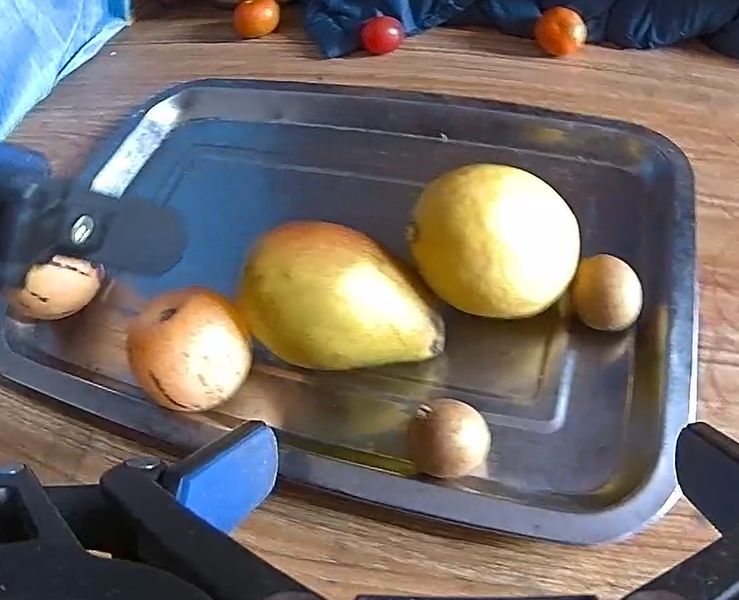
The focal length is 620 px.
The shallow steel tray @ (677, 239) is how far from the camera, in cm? approximately 23.1 centimetres
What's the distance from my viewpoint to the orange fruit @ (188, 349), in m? approximately 0.204 metres
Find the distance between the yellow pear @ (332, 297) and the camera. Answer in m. approximately 0.201 metres
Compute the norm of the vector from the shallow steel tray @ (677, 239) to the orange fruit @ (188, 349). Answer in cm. approximately 19.3 centimetres
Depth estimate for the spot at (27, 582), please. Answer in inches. approximately 2.3 inches
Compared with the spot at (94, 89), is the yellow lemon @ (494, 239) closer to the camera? yes
